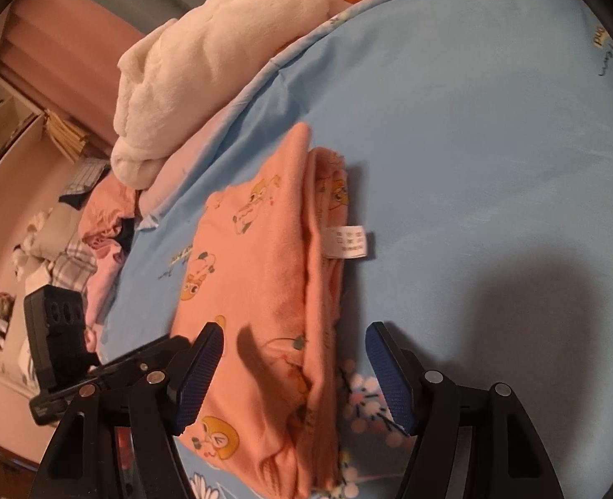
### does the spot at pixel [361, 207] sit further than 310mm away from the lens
no

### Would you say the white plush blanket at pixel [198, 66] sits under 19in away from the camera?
yes

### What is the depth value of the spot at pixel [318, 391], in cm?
9.8

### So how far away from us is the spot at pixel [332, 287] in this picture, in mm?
133

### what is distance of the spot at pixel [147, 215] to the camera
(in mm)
524

